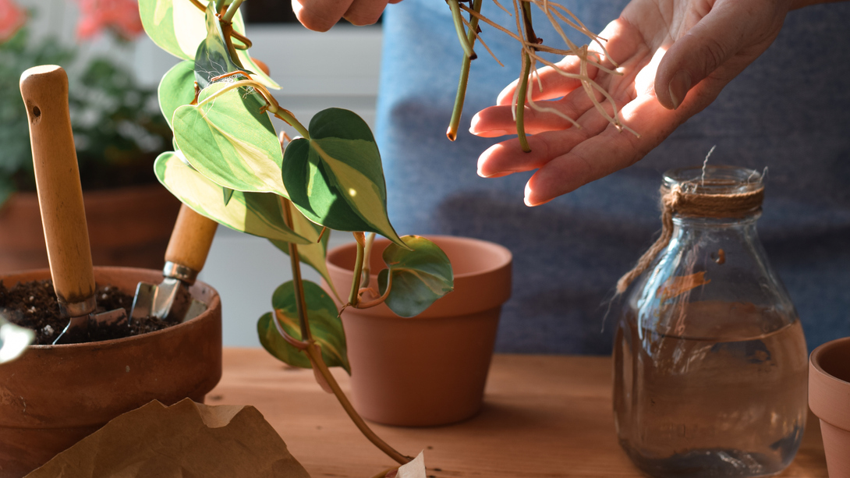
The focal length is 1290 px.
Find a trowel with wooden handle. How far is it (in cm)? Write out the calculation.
Pixel: (61, 199)
Edges: (40, 65), (83, 330)
Apparent size = √((83 − 40)² + (330 − 65)²) = 268 px
Physical size ≈ 13.5 cm
Depth = focal length × physical size ÷ apparent size = 1290 × 13.5 ÷ 268 = 65.0 cm
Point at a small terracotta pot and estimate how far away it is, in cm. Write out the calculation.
Pixel: (428, 339)
Edges: (372, 419), (489, 243)
Apparent size = √((489 − 372)² + (419 − 243)²) = 211 px
Physical size ≈ 12.6 cm
Depth = focal length × physical size ÷ apparent size = 1290 × 12.6 ÷ 211 = 77.0 cm
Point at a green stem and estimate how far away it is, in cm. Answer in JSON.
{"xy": [525, 54], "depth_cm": 61.0}
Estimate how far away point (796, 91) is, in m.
1.022
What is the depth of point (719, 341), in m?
0.702
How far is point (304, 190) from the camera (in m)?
0.601
